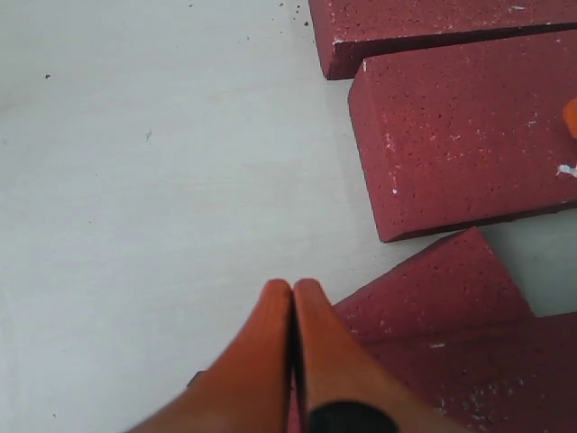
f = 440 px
How far from the tips of my gripper is the second-row brick @ (x=469, y=136)?
A: 8.3 inches B: 5.2 inches C: 13.0 inches D: 20.4 inches
Answer: A
